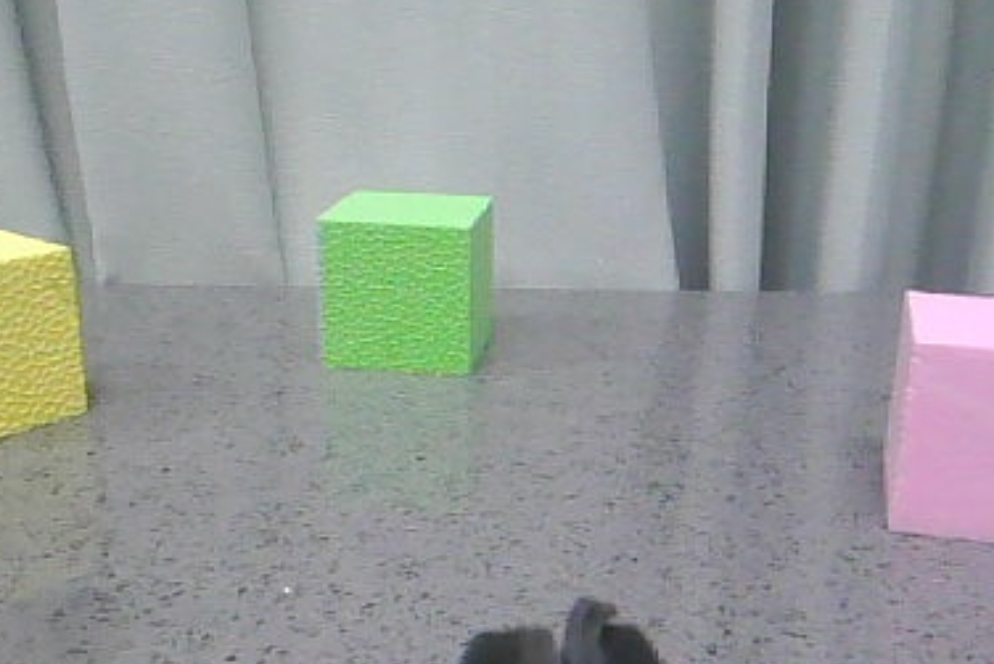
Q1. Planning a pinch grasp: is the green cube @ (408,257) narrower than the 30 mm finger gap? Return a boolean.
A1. false

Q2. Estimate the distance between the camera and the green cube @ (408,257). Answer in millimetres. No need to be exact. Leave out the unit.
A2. 496

